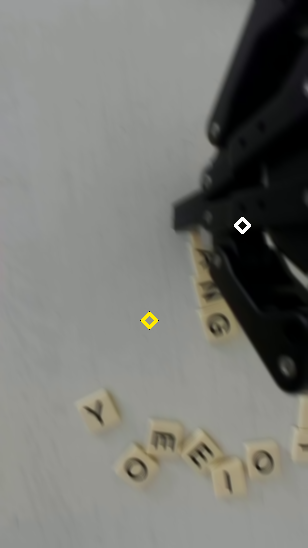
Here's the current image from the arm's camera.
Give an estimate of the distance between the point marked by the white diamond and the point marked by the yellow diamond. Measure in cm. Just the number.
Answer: 9.6
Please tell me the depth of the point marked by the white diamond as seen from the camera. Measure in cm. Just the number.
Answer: 9.8
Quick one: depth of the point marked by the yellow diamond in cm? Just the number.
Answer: 17.9
